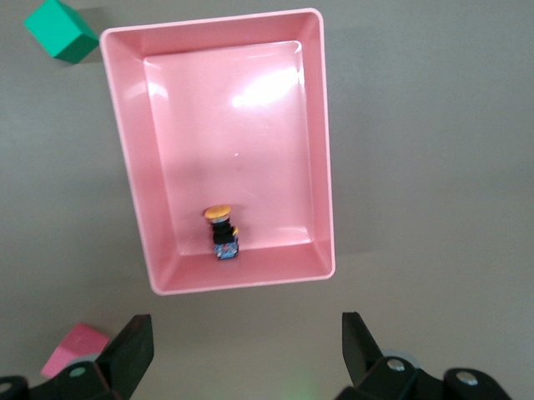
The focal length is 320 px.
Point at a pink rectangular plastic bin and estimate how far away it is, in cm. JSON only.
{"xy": [219, 97], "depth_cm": 45.6}
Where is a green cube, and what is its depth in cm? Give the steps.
Location: (56, 25)
Edges: (44, 47), (80, 15)
Apparent size = sqrt((80 - 44)^2 + (47 - 15)^2) = 48 px
True size ≈ 6.2 cm
Depth = focal length * true size / apparent size = 320 * 6.2 / 48 = 41.3 cm
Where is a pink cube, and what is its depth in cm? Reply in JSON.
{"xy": [84, 341], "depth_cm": 52.5}
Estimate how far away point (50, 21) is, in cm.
38.4
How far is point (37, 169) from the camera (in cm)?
47.6
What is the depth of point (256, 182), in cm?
48.9
